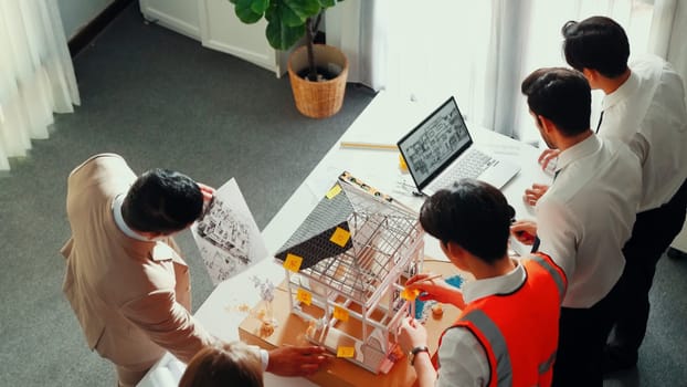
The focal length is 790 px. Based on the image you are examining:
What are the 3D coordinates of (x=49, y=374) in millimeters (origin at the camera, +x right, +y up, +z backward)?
(-1218, -747, -3256)

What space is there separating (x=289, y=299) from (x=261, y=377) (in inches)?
24.4

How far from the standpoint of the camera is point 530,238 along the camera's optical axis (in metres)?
2.66

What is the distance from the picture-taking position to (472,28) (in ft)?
13.3

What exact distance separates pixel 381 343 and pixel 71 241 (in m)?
1.02

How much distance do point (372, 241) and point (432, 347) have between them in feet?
1.25

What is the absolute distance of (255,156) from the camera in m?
4.25

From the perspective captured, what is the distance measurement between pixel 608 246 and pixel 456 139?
892mm

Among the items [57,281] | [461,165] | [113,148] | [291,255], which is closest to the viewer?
[291,255]

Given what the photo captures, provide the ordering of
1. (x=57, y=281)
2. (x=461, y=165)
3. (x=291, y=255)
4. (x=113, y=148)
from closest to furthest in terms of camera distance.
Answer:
(x=291, y=255)
(x=461, y=165)
(x=57, y=281)
(x=113, y=148)

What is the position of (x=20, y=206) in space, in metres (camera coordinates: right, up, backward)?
(-1.62, -0.06, -3.94)

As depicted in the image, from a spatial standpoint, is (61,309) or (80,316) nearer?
(80,316)

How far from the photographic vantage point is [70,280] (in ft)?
8.07

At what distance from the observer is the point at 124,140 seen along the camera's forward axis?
4344 mm

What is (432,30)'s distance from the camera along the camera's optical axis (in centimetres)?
415

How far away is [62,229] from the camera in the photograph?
3.84 metres

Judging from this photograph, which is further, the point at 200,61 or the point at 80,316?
the point at 200,61

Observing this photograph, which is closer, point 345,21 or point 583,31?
point 583,31

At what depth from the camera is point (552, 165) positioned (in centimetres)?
302

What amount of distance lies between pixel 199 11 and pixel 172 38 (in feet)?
1.07

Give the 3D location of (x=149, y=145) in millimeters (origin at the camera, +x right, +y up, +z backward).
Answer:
(-1061, 263, -4309)

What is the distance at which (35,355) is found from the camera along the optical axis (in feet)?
10.9

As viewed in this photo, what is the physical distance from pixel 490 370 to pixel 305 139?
8.81 ft
